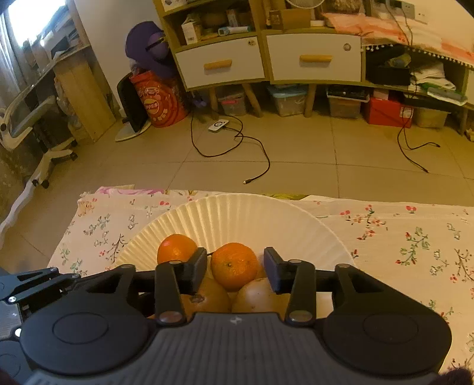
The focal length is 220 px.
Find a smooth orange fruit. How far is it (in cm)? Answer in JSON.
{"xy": [234, 264], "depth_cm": 15.9}
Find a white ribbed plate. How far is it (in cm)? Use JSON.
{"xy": [259, 222], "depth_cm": 18.9}
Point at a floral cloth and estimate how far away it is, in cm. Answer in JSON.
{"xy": [418, 249], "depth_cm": 15.6}
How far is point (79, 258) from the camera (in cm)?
24.1
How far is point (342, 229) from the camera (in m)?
0.194
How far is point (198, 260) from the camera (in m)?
0.116
